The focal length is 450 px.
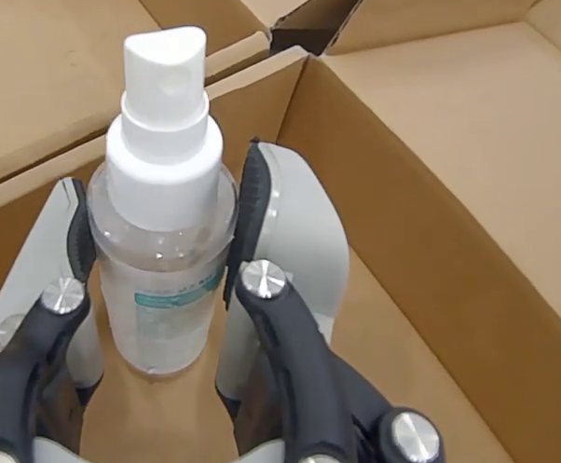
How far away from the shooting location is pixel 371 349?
209 millimetres

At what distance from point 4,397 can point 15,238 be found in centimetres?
10.9

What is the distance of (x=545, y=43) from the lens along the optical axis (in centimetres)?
28.9

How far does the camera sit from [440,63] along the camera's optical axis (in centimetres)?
21.2

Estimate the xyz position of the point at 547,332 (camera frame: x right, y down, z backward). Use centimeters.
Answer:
(8.4, 3.2, -16.3)

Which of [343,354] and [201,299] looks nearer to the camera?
[201,299]

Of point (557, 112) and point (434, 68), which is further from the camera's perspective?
point (557, 112)

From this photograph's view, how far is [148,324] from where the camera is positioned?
0.412 feet

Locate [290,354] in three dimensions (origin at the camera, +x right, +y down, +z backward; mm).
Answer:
(1, 21, -80)

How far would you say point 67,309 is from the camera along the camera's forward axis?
0.080 m

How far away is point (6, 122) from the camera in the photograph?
20.8 centimetres

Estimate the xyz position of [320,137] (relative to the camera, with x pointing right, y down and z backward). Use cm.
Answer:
(1.6, -4.1, -19.9)

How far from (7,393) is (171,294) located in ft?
0.170

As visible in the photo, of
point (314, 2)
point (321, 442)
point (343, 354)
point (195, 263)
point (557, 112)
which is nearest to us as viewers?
point (321, 442)

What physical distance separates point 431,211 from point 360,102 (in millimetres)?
48

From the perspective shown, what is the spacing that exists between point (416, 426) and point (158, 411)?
133 millimetres

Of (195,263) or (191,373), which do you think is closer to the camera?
(195,263)

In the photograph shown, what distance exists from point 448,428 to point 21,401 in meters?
0.183

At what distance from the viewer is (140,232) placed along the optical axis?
0.329ft

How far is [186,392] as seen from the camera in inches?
7.35

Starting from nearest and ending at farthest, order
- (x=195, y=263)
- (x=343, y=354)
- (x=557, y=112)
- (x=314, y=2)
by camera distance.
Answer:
1. (x=195, y=263)
2. (x=314, y=2)
3. (x=343, y=354)
4. (x=557, y=112)

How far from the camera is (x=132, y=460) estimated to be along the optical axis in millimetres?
174

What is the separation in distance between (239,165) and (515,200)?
11.5cm
